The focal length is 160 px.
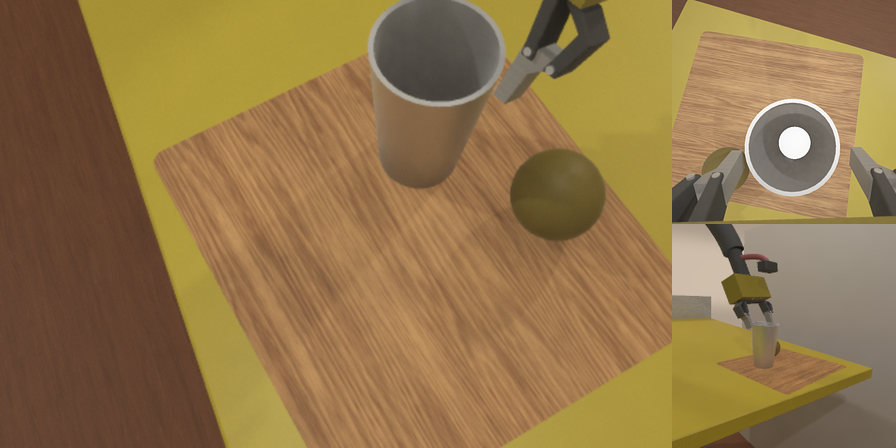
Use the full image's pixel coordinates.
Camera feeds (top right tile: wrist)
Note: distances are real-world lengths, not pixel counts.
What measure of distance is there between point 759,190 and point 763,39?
23.5 cm

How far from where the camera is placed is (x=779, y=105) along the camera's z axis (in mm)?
133

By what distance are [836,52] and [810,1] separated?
1389 millimetres

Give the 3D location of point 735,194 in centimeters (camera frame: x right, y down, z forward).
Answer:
(-6.9, 11.6, 23.3)

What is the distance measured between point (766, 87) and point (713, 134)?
10.7cm

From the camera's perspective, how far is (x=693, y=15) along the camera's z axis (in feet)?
0.949

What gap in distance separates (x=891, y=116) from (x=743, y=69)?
0.795 ft

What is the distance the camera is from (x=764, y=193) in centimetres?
23.0

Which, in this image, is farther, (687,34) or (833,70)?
(687,34)

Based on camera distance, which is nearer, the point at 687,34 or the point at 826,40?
the point at 826,40

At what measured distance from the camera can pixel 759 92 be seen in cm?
25.6

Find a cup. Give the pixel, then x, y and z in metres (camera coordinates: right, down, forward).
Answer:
[792,147], at (0.012, 0.052, 0.233)

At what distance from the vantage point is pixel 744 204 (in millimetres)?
230

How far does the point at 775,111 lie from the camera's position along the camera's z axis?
145 millimetres

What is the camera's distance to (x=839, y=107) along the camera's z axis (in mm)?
241

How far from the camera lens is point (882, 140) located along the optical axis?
228 mm

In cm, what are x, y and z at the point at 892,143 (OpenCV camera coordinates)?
(16.0, 4.7, 22.6)

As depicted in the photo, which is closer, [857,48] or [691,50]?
[857,48]
